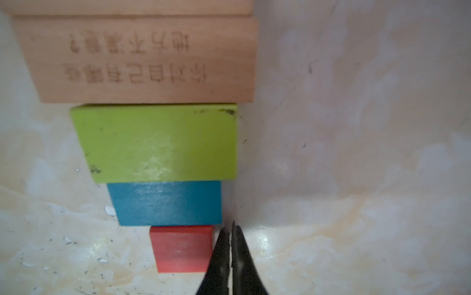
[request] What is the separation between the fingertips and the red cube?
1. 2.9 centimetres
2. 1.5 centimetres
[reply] 1
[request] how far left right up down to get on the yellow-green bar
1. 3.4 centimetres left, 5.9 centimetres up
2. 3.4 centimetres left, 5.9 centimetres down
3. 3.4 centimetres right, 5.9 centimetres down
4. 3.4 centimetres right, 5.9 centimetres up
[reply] 1
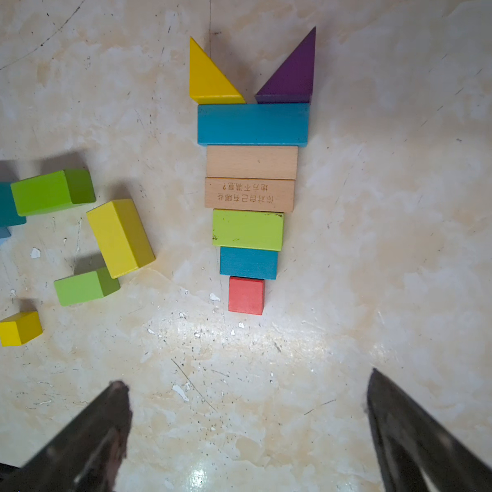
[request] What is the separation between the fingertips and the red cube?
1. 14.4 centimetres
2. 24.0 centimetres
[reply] 1
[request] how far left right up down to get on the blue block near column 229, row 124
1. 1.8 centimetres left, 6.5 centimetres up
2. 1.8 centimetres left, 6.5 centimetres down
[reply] 1
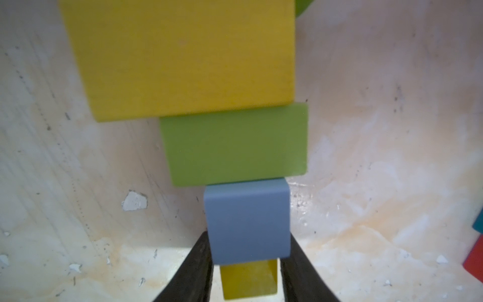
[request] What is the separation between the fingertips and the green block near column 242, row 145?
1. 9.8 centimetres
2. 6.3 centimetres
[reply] 2
